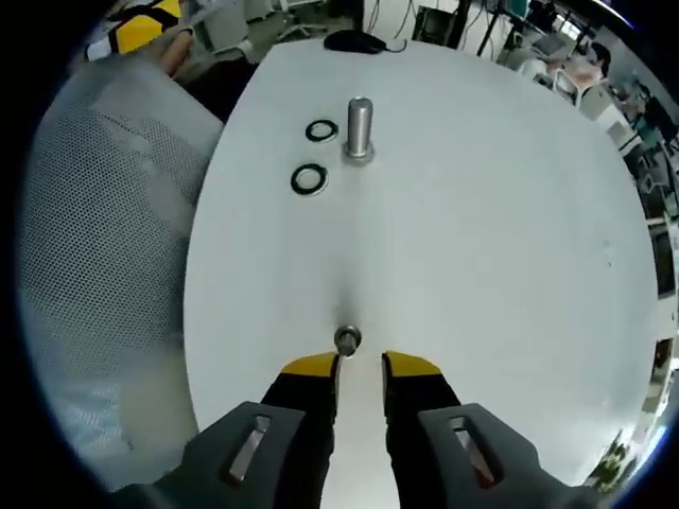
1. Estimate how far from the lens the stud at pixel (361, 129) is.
6.4 in.
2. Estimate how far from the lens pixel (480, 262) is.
7.2 in.
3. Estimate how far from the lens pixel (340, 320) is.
6.7 in.
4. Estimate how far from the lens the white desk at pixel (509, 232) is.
7.5 in.
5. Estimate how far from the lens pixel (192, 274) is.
6.9 in.
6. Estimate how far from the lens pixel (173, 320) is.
6.8 in.
